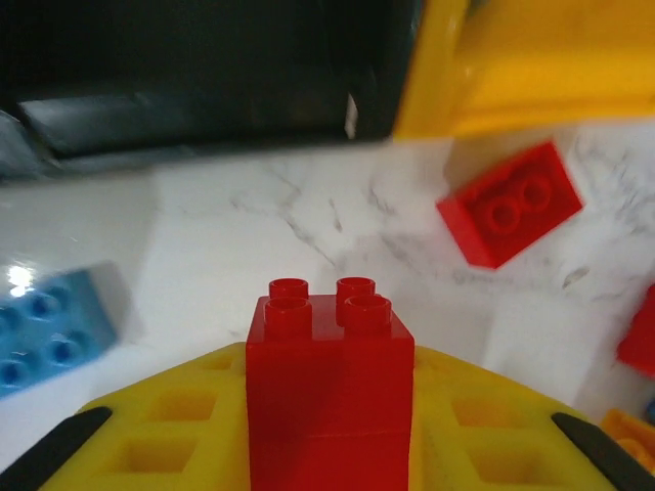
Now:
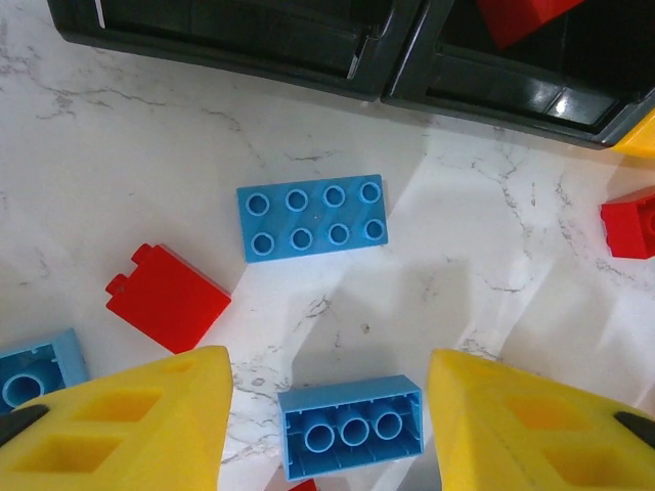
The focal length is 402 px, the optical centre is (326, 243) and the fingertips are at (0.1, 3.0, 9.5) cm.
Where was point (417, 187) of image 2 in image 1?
[158, 255]
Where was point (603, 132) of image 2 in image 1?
[351, 131]
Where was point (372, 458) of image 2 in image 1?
out of view
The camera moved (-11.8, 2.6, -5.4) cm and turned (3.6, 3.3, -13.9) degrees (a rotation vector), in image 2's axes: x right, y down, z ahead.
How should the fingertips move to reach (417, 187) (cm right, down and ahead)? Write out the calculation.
Same point in image 1: (158, 255)
Lens distortion: small
With the camera's turn undone = (158, 255) rotated by (-3.6, -3.3, 13.9) degrees = (129, 236)
Shift in x = 129 - 417 = -288 px
Pixels from centre = 129 - 326 = -197 px
Depth = (focal length * move right - pixels from centre * move ahead) / shift = (402 * (-11.8) - (-197) * (-5.4)) / (-288) = (-4743.6 - 1063.8) / (-288) = -5807.4 / (-288) = 20.2 cm
Right of the camera = (x - centre x) * depth / focal length = (417 - 326) * 20.2 / 402 = 4.6 cm
Down from the camera = (y - centre y) * depth / focal length = (187 - 243) * 20.2 / 402 = -2.8 cm
From the fingertips = (right, down, depth) - fingertips = (4.6, -2.8, 20.2) - (0.1, 3.0, 9.5) = (4.5, -5.8, 10.7) cm
Between the fingers? no
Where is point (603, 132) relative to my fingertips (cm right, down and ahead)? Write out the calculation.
Same point in image 1: (351, 131)
Lens distortion: small
With the camera's turn undone = (351, 131) rotated by (-3.6, -3.3, 13.9) degrees = (350, 164)
Shift in x = 350 - 603 = -253 px
Pixels from centre = 350 - 326 = 24 px
Depth = (focal length * move right - pixels from centre * move ahead) / shift = (402 * (-11.8) - 24 * (-5.4)) / (-253) = (-4743.6 - (-129.6)) / (-253) = -4614 / (-253) = 18.2 cm
Right of the camera: about 12.7 cm
Down from the camera: about -5.1 cm
From the fingertips = (right, down, depth) - fingertips = (12.7, -5.1, 18.2) - (0.1, 3.0, 9.5) = (12.6, -8.1, 8.7) cm
Between the fingers? no
